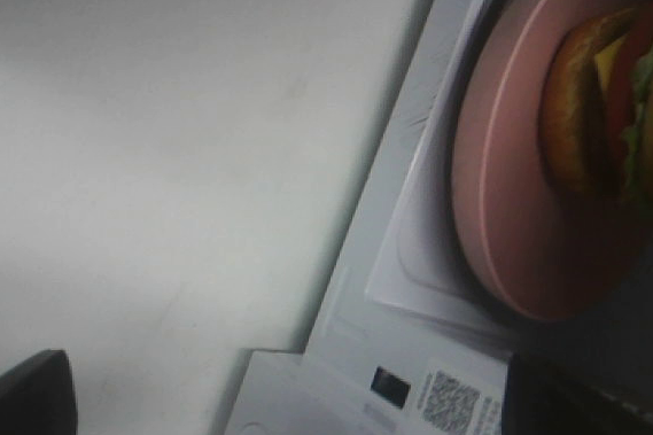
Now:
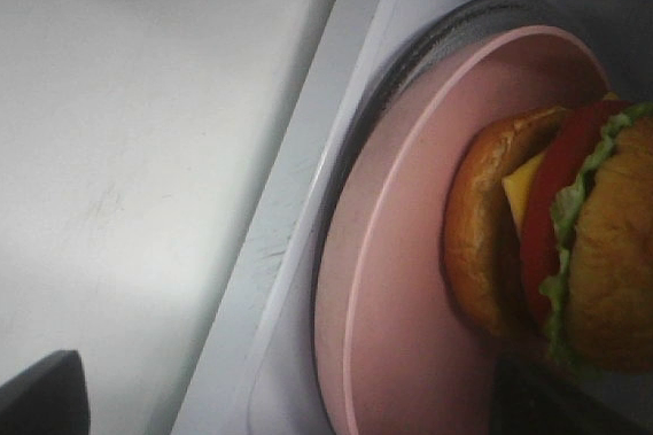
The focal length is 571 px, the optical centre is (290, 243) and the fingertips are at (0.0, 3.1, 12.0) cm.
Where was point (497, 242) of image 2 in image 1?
[585, 112]
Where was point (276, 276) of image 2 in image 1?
[420, 136]
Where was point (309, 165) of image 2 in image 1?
[444, 55]
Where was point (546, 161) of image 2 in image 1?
[628, 39]
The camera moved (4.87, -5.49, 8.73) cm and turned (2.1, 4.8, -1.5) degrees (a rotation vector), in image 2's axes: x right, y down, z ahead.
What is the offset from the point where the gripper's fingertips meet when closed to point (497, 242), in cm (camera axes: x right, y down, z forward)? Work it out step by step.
Match in image 1: (585, 112)
Lens distortion: small
Without the rotation = (585, 112) rotated by (-2.1, -4.8, 1.5) degrees = (528, 145)
Shift in y = 145 − 242 = -97 px
Pixels from centre = 145 − 243 = -98 px
Depth = (focal length × move down − pixels from centre × move ahead) / shift = (571 × (-5.49) − (-98) × 8.73) / (-97) = (-3134.79 − (-855.54)) / (-97) = -2279.25 / (-97) = 23.5 cm
Right of the camera = (x − centre x) × depth / focal length = (497 − 290) × 23.5 / 571 = 8.5 cm
Down from the camera = (y − centre y) × depth / focal length = (242 − 243) × 23.5 / 571 = 0.0 cm
Offset = (right, down, depth) − fingertips = (8.5, 0.0, 23.5) − (0.0, 3.1, 12.0) = (8.5, -3.1, 11.5) cm
Between the fingers? no
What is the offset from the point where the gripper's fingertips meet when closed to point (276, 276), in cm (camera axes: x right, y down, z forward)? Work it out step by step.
Match in image 1: (420, 136)
Lens distortion: small
Without the rotation = (420, 136) rotated by (-2.1, -4.8, 1.5) degrees = (372, 162)
Shift in y = 162 − 276 = -114 px
Pixels from centre = 162 − 243 = -81 px
Depth = (focal length × move down − pixels from centre × move ahead) / shift = (571 × (-5.49) − (-81) × 8.73) / (-114) = (-3134.79 − (-707.13)) / (-114) = -2427.66 / (-114) = 21.3 cm
Right of the camera = (x − centre x) × depth / focal length = (276 − 290) × 21.3 / 571 = -0.5 cm
Down from the camera = (y − centre y) × depth / focal length = (276 − 243) × 21.3 / 571 = 1.2 cm
Offset = (right, down, depth) − fingertips = (-0.5, 1.2, 21.3) − (0.0, 3.1, 12.0) = (-0.5, -1.9, 9.3) cm
Between the fingers? no
